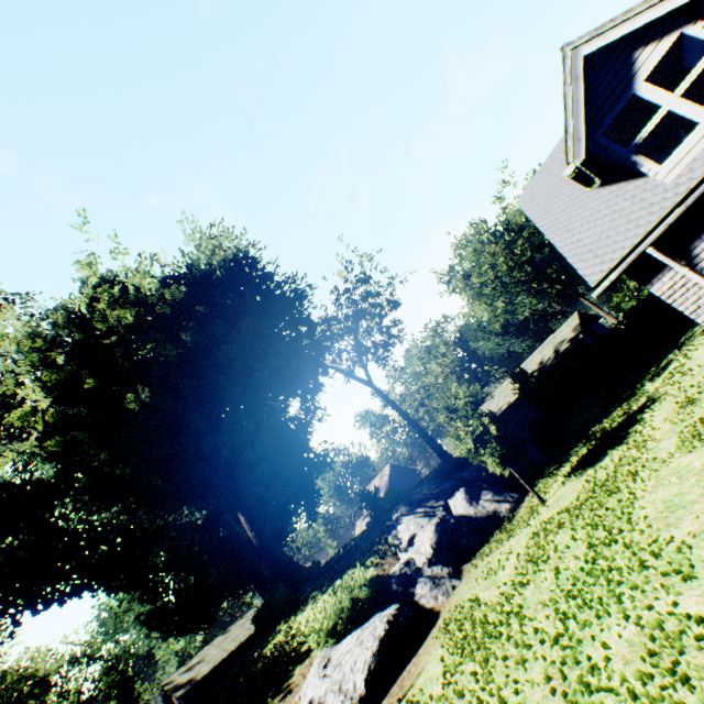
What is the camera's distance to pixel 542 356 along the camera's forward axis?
39531 mm

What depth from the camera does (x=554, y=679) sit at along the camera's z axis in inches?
187

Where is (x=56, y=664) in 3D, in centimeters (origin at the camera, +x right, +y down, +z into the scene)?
(-3246, 3440, 3869)

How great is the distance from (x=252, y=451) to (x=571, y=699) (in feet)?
117

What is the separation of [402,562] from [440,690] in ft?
21.5

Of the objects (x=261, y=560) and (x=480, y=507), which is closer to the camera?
(x=480, y=507)

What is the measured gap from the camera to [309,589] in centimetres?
1781

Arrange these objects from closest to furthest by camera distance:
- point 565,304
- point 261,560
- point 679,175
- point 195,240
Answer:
point 679,175
point 261,560
point 195,240
point 565,304

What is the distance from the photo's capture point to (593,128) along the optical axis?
288 inches

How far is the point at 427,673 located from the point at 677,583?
5.82 m

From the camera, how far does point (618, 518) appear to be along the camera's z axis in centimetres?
705

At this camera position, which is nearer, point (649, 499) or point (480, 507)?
point (649, 499)

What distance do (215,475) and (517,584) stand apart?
26.1m

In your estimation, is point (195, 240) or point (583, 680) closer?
point (583, 680)

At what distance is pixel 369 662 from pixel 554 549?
5.56 meters

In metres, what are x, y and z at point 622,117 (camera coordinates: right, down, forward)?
(8.62, -7.50, 11.23)

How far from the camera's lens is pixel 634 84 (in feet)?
22.2

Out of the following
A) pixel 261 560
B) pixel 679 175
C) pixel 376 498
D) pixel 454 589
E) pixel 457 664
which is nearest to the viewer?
pixel 679 175

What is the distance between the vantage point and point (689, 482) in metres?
6.09

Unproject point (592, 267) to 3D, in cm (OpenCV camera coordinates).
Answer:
(529, -185, 775)

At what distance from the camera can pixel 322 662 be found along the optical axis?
9891mm

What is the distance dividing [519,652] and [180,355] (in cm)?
2013

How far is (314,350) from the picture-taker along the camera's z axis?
26578 millimetres
